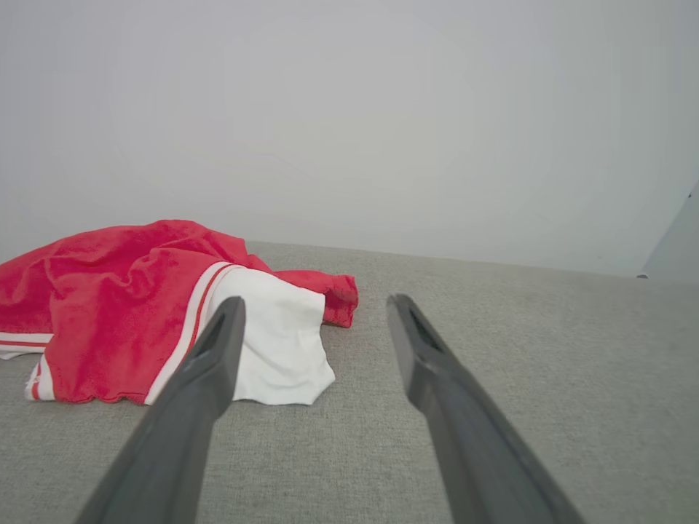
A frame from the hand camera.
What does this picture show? A robot gripper's two dark fingers reach over a grey fabric-like surface where a crumpled red and white cloth lies.
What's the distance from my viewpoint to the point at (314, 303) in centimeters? 26.4 cm
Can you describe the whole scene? A red cloth with white sections and stripes lies crumpled on the left side of a grey, fabric-textured surface. Two dark gripper fingers extend up from the bottom of the view, spread apart. Behind the surface is a plain, pale grey wall or panel, and the right side of the surface is empty.
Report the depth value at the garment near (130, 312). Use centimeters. 26.9 cm
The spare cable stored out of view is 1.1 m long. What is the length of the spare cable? The spare cable is 1.1 m long.
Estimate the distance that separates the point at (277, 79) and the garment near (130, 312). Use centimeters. 36.3 cm
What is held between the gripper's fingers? Nothing
